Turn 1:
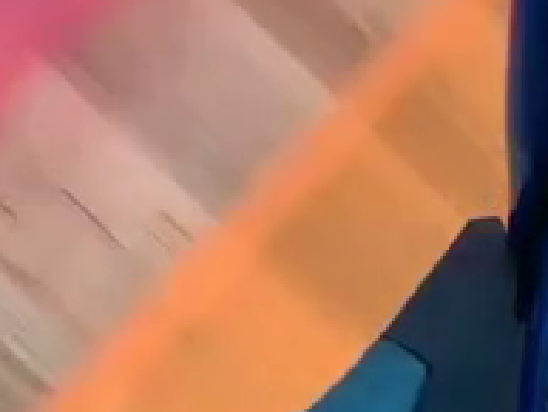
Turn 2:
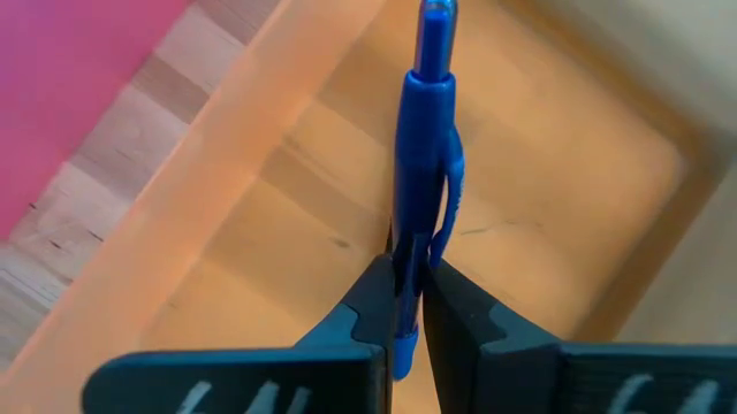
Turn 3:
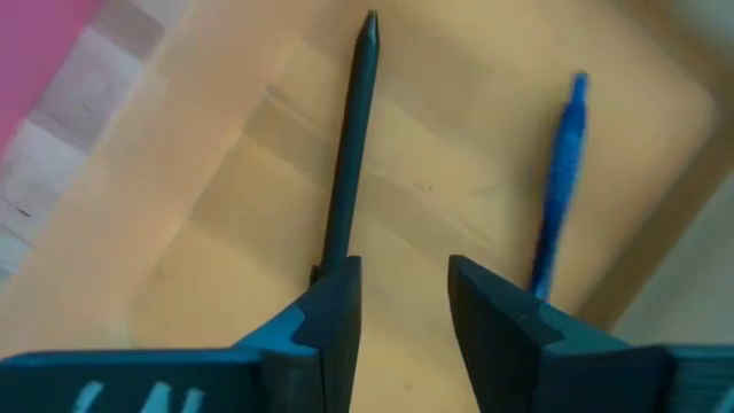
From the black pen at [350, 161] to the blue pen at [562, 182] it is 0.094 meters.
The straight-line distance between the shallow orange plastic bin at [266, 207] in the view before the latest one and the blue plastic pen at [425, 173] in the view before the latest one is 0.109 meters.
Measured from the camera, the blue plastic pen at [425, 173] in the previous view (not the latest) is 0.083 meters away.
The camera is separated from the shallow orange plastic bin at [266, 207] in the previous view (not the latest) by 0.173 meters.
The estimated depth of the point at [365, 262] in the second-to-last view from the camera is 0.177 meters.
